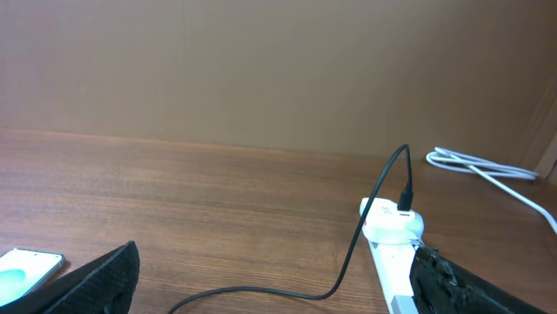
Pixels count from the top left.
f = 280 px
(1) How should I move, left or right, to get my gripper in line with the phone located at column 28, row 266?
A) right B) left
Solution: B)
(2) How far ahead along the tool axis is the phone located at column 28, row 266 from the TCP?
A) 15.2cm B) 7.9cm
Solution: A)
